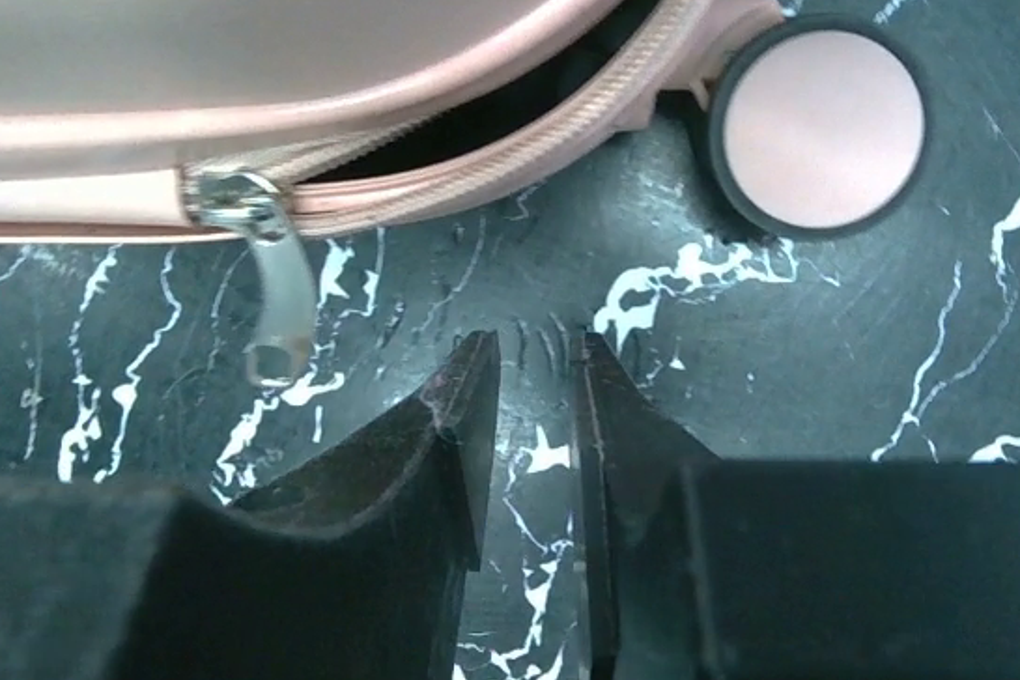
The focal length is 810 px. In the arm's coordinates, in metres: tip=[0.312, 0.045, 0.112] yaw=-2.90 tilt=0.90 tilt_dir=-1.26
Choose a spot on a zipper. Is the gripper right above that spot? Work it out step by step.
Zipper: pixel (236, 198)
Spot straight below the gripper: (567, 319)
Error right in the picture ≈ -0.045 m
Error up in the picture ≈ 0.026 m
Picture right, in the arm's axes = (cos(yaw), sin(yaw)) = (cos(-2.90), sin(-2.90)) = (-0.971, -0.239)
Picture up, in the arm's axes = (-sin(yaw), cos(yaw)) = (0.239, -0.971)
Move = error right × picture right + error up × picture up = -0.045 × (-0.971, -0.239) + 0.026 × (0.239, -0.971) = (0.050, -0.014) m
New position = tip + move = (0.312, 0.045) + (0.050, -0.014) = (0.362, 0.031) m
Length of the move = √(0.050² + (-0.014)²) = 0.052 m
Lined up (within 0.02 m)? 0.052 ≥ 0.02, so no
